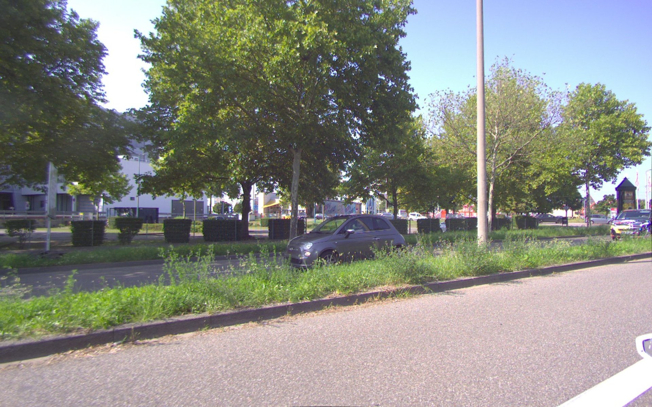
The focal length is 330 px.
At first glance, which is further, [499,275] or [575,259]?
[575,259]

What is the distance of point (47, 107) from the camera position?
10158 millimetres

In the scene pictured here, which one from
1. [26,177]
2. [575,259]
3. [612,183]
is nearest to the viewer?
[575,259]

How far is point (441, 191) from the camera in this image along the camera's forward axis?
3658 centimetres

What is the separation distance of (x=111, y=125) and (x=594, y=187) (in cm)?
4134

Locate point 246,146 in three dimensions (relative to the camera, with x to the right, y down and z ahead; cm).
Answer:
(-411, -287, 1666)

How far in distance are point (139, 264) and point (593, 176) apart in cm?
3954

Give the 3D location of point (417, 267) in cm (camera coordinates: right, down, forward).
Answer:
(167, 111, 627)

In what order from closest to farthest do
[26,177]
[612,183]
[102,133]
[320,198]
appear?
[26,177]
[102,133]
[320,198]
[612,183]

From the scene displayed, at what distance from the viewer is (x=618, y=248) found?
35.4 feet

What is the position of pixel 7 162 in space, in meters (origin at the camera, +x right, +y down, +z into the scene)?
(-15.48, -2.03, 16.15)

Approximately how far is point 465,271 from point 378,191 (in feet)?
91.0

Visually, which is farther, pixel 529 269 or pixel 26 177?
pixel 26 177

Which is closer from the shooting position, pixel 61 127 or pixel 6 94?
pixel 6 94

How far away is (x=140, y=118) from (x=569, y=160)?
111 feet

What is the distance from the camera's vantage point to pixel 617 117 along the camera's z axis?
2819 centimetres

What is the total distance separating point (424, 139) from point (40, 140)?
84.3 feet

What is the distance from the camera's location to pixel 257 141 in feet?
55.9

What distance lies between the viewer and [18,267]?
30.0 feet

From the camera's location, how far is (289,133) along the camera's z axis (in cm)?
1505

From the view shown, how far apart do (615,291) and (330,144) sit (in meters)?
16.4

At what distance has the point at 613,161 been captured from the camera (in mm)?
28180

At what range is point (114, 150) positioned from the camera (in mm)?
20473
